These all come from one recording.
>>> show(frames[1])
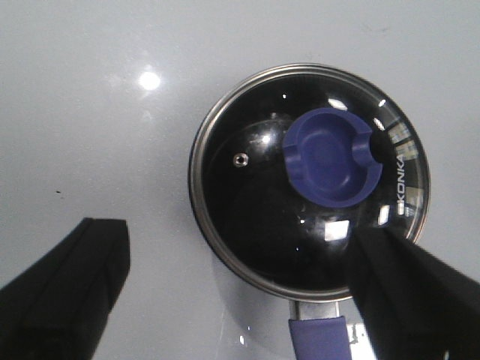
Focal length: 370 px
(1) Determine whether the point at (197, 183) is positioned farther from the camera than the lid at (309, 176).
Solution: yes
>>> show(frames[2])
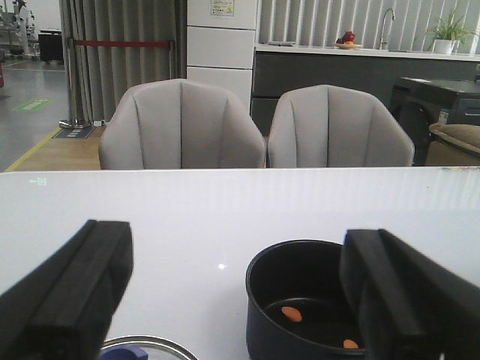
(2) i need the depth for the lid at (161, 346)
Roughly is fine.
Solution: approx. 40 cm
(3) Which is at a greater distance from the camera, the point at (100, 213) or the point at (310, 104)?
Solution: the point at (310, 104)
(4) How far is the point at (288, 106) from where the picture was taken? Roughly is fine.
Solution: approx. 122 cm
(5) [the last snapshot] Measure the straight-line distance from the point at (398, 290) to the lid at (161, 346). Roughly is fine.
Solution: approx. 38 cm
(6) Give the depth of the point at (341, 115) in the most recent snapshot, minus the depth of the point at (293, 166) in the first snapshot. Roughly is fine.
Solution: 104 cm
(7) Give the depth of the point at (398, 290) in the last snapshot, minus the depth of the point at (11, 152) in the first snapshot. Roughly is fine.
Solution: -26 cm
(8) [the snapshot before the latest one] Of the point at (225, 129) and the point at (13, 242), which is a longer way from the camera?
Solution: the point at (13, 242)
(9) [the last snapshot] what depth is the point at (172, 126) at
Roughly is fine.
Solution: approx. 116 cm
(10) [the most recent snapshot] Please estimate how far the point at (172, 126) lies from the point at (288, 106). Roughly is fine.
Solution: approx. 39 cm
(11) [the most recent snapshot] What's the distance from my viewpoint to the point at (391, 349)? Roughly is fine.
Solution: approx. 8 cm
